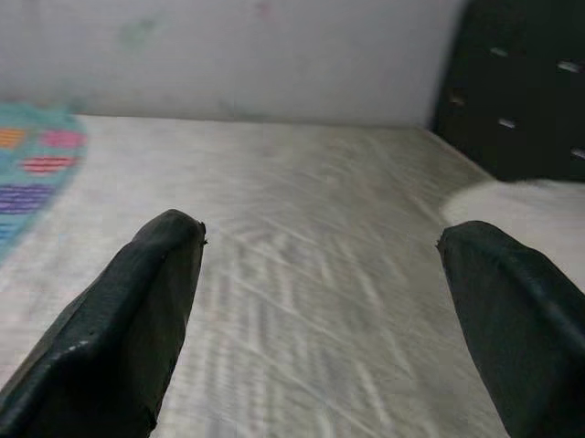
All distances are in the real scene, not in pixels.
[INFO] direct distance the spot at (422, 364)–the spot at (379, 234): 31.8 cm
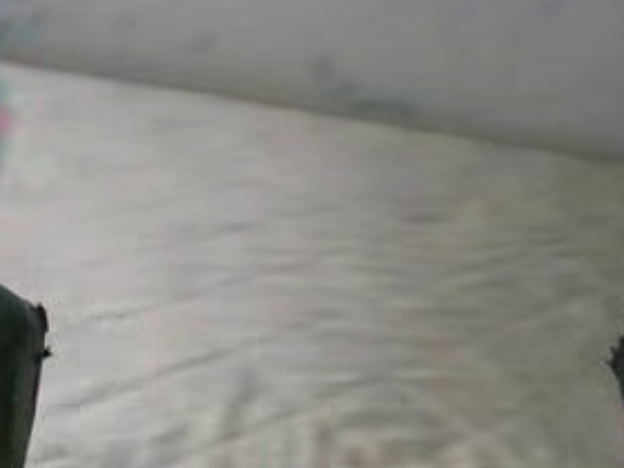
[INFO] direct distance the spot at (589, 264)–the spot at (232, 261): 40.4 cm
